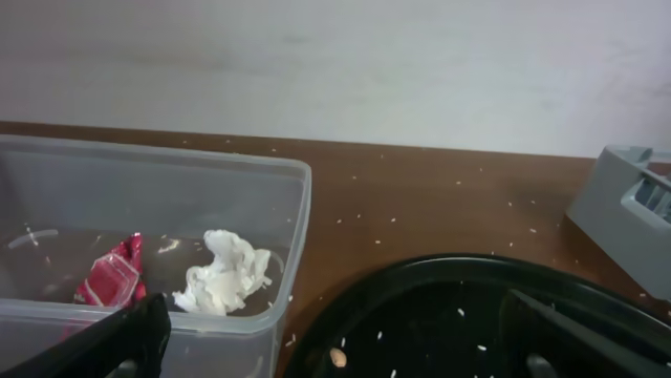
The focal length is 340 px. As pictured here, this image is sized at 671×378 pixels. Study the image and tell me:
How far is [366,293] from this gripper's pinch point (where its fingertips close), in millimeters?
220

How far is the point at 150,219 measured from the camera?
13.91 inches

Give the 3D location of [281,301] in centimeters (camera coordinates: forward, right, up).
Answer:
(18.1, -2.9, -6.0)

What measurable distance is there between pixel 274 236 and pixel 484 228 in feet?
0.86

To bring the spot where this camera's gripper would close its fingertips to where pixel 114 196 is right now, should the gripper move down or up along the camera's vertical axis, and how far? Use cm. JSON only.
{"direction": "up", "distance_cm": 2.7}

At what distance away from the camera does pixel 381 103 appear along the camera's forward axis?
0.60m

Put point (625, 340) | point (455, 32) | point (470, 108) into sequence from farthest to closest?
point (470, 108) → point (455, 32) → point (625, 340)

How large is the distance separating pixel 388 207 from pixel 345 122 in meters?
0.22

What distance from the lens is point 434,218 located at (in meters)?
0.44

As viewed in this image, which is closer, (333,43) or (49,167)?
(49,167)

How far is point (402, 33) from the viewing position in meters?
0.54

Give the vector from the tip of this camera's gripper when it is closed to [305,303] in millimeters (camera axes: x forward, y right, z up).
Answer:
(211, -26, -69)

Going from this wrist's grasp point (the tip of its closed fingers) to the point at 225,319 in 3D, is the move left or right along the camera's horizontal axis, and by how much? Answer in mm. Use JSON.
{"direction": "left", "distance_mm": 56}

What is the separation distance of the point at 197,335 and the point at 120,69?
0.55 metres

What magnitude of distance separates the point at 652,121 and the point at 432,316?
649 mm

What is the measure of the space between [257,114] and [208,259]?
13.16 inches

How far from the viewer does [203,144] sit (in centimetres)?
57.5

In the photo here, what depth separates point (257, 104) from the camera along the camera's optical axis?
1.949 feet

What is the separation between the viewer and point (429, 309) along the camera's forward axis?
30.6 centimetres

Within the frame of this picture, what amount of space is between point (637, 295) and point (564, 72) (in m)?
0.40

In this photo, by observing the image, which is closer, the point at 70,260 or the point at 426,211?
the point at 70,260

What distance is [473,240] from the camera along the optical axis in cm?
40.3

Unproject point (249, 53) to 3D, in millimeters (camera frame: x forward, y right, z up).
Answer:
(552, -142, 223)

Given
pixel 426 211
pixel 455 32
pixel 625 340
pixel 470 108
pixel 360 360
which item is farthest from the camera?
pixel 470 108

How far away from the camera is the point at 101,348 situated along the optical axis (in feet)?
0.23

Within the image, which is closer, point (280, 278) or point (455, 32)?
point (280, 278)

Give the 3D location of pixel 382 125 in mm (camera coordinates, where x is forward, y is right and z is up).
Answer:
(620, 84, 117)
